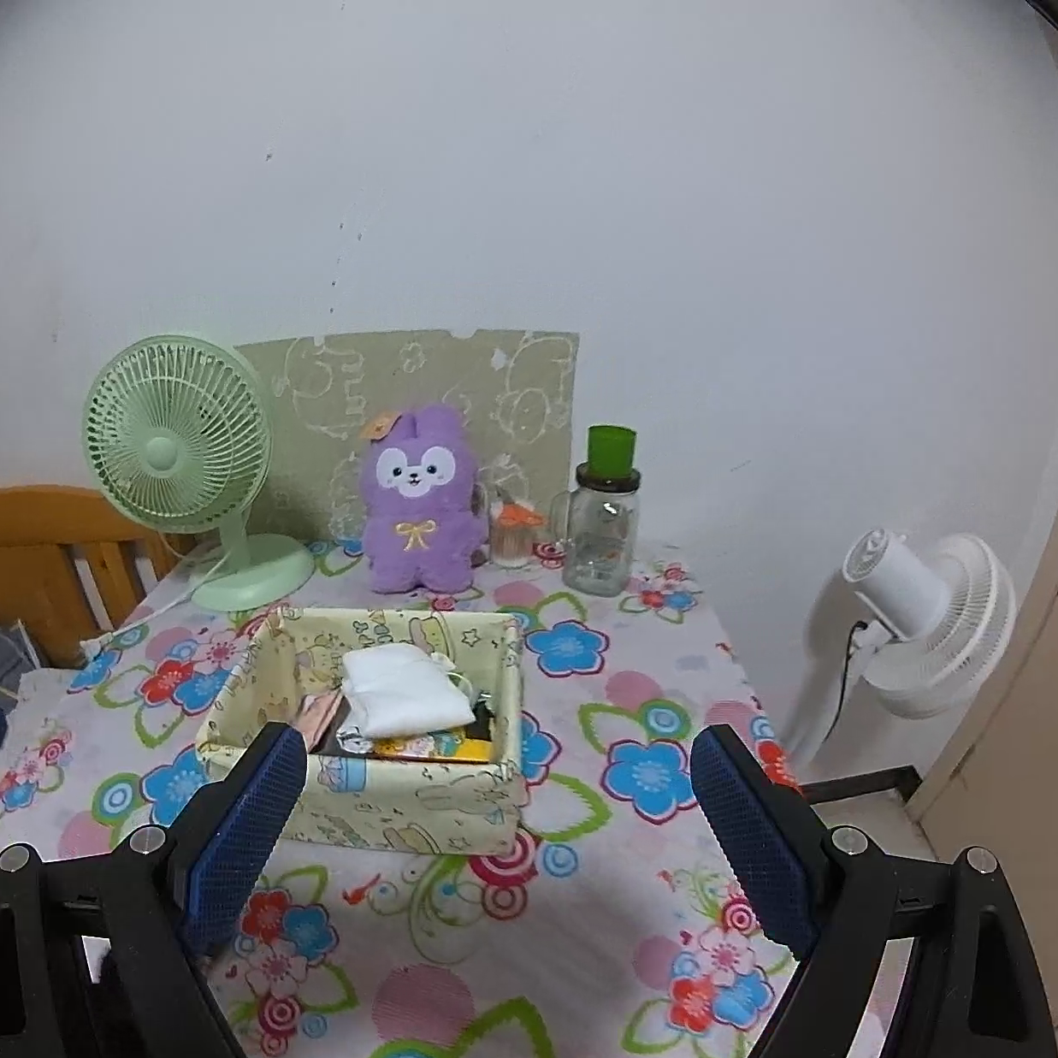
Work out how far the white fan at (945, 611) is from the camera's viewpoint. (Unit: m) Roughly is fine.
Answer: The range from the camera to the white fan at (945, 611) is 0.53m.
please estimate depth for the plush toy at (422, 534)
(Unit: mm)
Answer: From where the picture was taken, the plush toy at (422, 534) is about 577mm away.
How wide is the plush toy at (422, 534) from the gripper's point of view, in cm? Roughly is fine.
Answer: The real width of the plush toy at (422, 534) is roughly 12cm.
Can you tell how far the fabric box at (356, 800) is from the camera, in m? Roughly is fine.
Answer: Along the camera's viewing axis, the fabric box at (356, 800) is 0.28m out.
